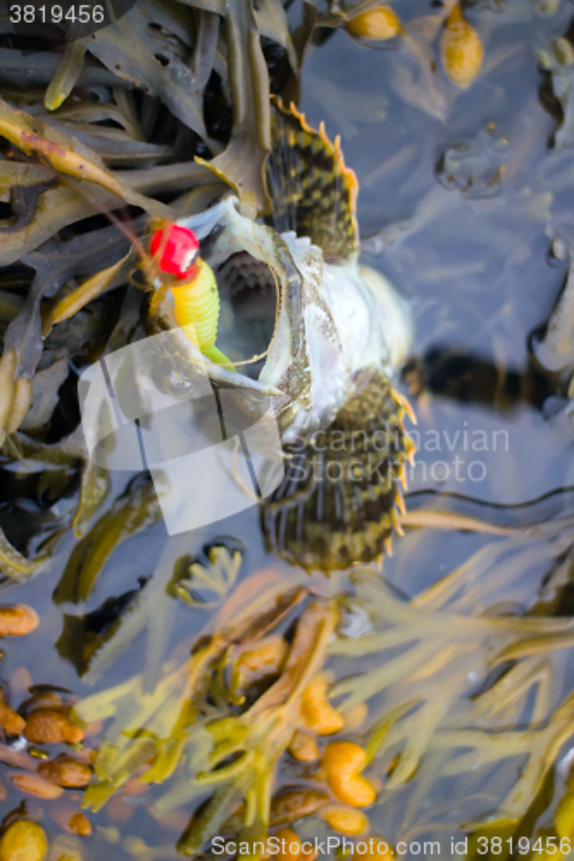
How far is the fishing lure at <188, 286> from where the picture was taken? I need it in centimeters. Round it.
21 centimeters
